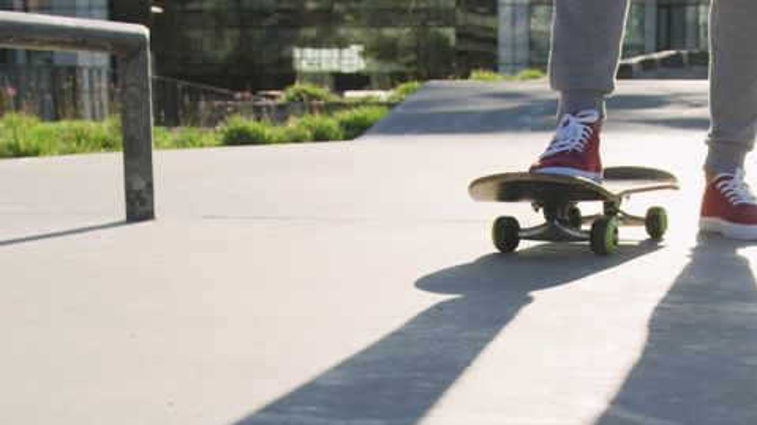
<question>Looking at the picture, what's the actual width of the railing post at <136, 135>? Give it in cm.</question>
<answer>5.1 cm</answer>
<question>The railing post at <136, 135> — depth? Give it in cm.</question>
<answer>390.2 cm</answer>
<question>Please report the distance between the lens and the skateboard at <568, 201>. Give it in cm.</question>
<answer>361.1 cm</answer>
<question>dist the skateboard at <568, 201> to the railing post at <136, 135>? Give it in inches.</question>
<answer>33.9 in</answer>
